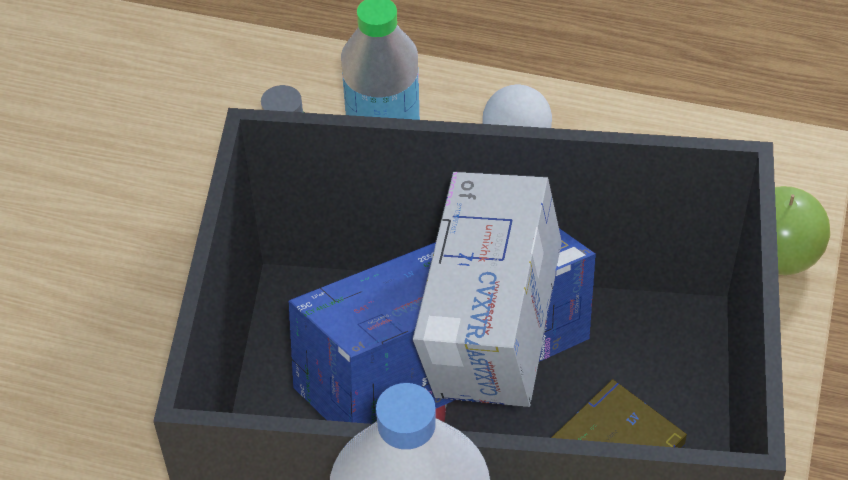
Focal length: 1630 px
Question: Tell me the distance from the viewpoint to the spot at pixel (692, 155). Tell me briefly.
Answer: 1.125 metres, roughly.

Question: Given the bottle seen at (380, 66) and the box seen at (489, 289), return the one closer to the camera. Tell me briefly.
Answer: The box.

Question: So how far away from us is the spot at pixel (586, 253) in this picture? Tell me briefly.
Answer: Somewhere near 1.110 metres.

